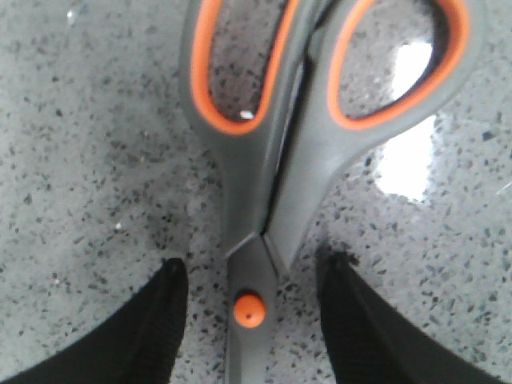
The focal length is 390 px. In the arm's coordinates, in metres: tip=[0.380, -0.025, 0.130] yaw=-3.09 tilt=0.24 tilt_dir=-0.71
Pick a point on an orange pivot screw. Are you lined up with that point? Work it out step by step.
Orange pivot screw: pixel (250, 309)
Going straight down, the gripper lands at: (258, 277)
Gap right in the image: about -0.002 m
Gap up in the image: about -0.010 m
Image right, in the arm's axes = (cos(yaw), sin(yaw)) = (cos(-3.09), sin(-3.09)) = (-0.999, -0.052)
Image up, in the arm's axes = (-sin(yaw), cos(yaw)) = (0.052, -0.999)
Move = gap right * image right + gap up * image up = -0.002 * (-0.999, -0.052) + (-0.010) * (0.052, -0.999) = (0.001, 0.010) m
Target = tip + move = (0.380, -0.025) + (0.001, 0.010) = (0.381, -0.015) m
Distance to move = sqrt(0.001^2 + 0.010^2) = 0.010 m
Lined up (within 0.02 m)? 0.010 < 0.02, so yes
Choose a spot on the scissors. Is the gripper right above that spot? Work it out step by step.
Scissors: pixel (272, 160)
Going straight down, the gripper lands at: (258, 277)
Gap right in the image: about 0.003 m
Gap up in the image: about 0.037 m
Image right, in the arm's axes = (cos(yaw), sin(yaw)) = (cos(-3.09), sin(-3.09)) = (-0.999, -0.052)
Image up, in the arm's axes = (-sin(yaw), cos(yaw)) = (0.052, -0.999)
Move = gap right * image right + gap up * image up = 0.003 * (-0.999, -0.052) + 0.037 * (0.052, -0.999) = (-0.001, -0.037) m
Target = tip + move = (0.380, -0.025) + (-0.001, -0.037) = (0.379, -0.062) m
Distance to move = sqrt((-0.001)^2 + (-0.037)^2) = 0.037 m
Lined up (within 0.02 m)? 0.037 >= 0.02, so no
